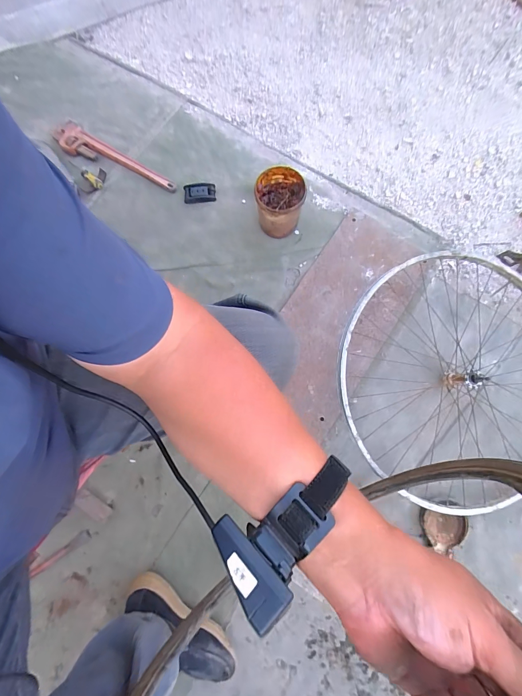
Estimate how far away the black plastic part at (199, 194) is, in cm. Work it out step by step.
Edge pixels: (184, 194), (216, 191)
True size ~ 9.0 cm
Size in the image = sqrt((216 - 184)**2 + (194 - 191)**2) = 32 px
Focal length ~ 330 px
Distance = focal length * true size / size in the image = 330 * 9.0 / 32 = 92.8 cm
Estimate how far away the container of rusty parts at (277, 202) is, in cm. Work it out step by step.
Edge pixels: (280, 165), (280, 238)
True size ~ 18.8 cm
Size in the image = 238 - 165 = 73 px
Distance = focal length * true size / size in the image = 330 * 18.8 / 73 = 85.0 cm
